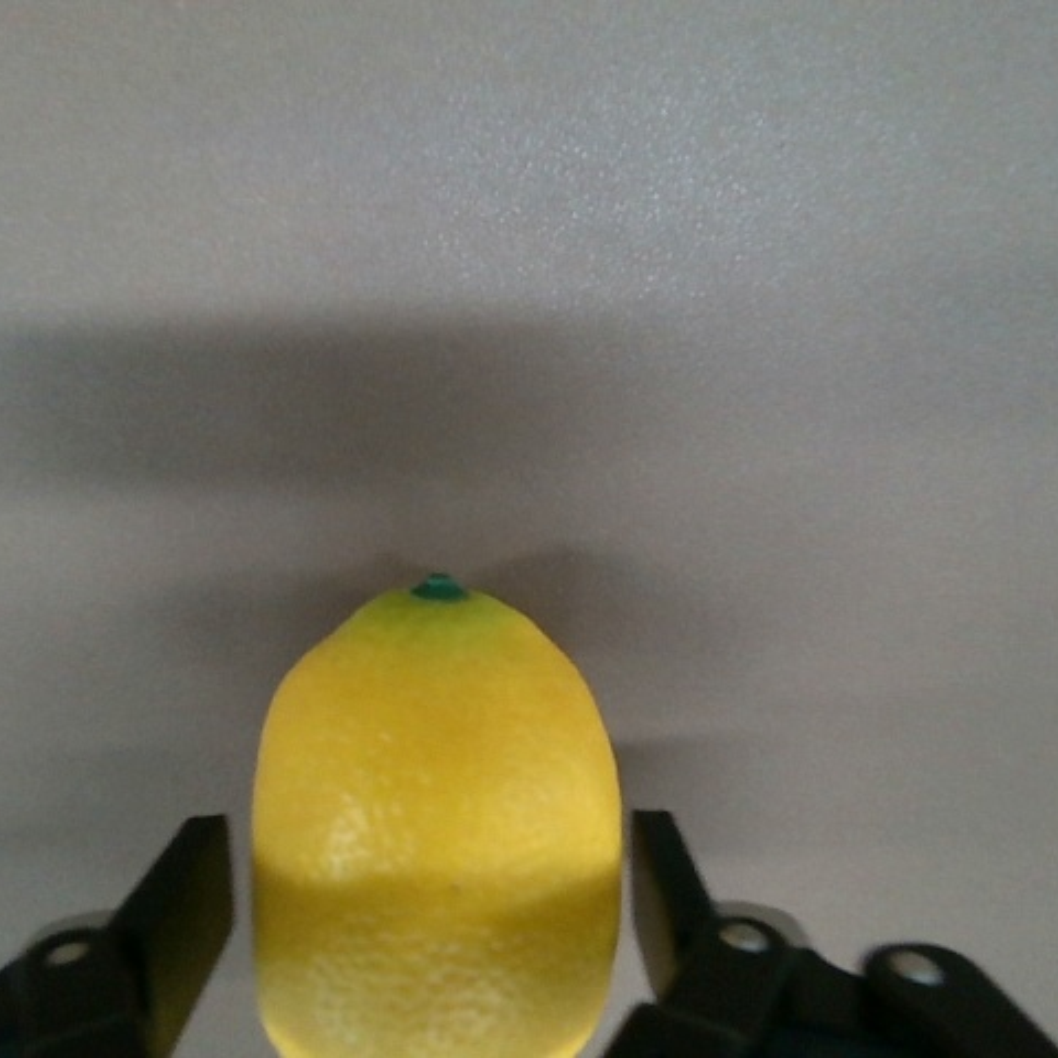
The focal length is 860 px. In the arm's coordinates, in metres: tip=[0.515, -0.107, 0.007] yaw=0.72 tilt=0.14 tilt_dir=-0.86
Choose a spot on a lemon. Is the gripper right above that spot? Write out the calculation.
Lemon: pixel (439, 814)
Where the gripper would land: (432, 810)
Offset right in the picture: about 0.005 m
Offset up in the picture: about 0.037 m
Picture right, in the arm's axes = (cos(yaw), sin(yaw)) = (cos(0.72), sin(0.72)) = (0.752, 0.659)
Picture up, in the arm's axes = (-sin(yaw), cos(yaw)) = (-0.659, 0.752)
Move = offset right * picture right + offset up * picture up = 0.005 * (0.752, 0.659) + 0.037 * (-0.659, 0.752) = (-0.021, 0.031) m
New position = tip + move = (0.515, -0.107) + (-0.021, 0.031) = (0.494, -0.076) m
Length of the move = sqrt((-0.021)^2 + 0.031^2) = 0.037 m
Lined up (within 0.02 m)? 0.037 >= 0.02, so no
